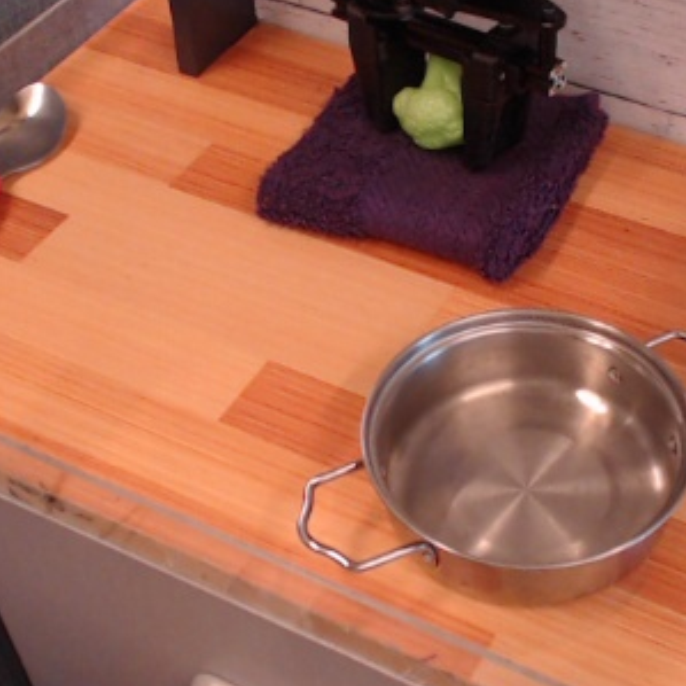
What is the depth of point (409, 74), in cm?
53.9
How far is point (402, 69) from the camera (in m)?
0.534
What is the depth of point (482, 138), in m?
0.504
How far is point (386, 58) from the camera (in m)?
0.524
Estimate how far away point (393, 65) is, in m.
0.529
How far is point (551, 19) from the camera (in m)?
0.470
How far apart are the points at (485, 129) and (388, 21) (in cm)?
5.7
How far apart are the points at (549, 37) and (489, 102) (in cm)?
3.2
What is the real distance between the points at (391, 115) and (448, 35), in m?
0.051
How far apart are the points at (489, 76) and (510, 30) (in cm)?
1.8
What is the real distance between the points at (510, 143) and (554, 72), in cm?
4.8
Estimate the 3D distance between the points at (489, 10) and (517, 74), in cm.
2.5
